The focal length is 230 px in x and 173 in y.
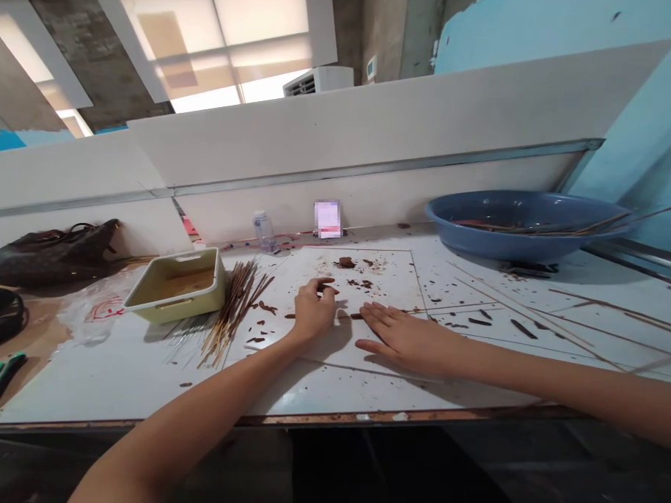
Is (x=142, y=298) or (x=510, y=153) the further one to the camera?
(x=510, y=153)

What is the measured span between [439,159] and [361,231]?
0.35 m

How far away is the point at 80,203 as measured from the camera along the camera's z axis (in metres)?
0.64

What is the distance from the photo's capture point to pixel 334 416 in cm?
29.9

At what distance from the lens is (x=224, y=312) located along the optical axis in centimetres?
46.9

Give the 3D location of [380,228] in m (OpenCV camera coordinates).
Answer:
(0.157, -0.114, 0.880)

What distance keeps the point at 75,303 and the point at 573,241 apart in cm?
118.3

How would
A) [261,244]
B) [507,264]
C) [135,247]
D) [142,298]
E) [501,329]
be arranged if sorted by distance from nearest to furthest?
[501,329], [142,298], [507,264], [261,244], [135,247]

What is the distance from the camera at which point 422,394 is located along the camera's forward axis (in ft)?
1.08

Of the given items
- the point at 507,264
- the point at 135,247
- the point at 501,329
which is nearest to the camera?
the point at 501,329

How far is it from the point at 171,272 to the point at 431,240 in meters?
0.80

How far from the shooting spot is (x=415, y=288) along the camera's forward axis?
544 mm

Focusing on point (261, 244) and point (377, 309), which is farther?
point (261, 244)

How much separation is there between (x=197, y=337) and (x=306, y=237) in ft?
1.82

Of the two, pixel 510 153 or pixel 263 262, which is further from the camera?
pixel 510 153

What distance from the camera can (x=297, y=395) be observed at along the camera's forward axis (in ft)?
1.04

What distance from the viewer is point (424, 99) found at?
64.8 cm

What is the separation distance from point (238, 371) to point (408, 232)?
737 mm

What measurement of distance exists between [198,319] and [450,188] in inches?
35.21

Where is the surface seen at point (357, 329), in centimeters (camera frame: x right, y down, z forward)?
(3.7, 19.0, 42.5)

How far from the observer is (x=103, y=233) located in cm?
66.6

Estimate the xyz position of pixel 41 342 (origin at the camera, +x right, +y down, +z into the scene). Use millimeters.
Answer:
(-697, 288, 417)

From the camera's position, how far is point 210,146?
0.59 meters
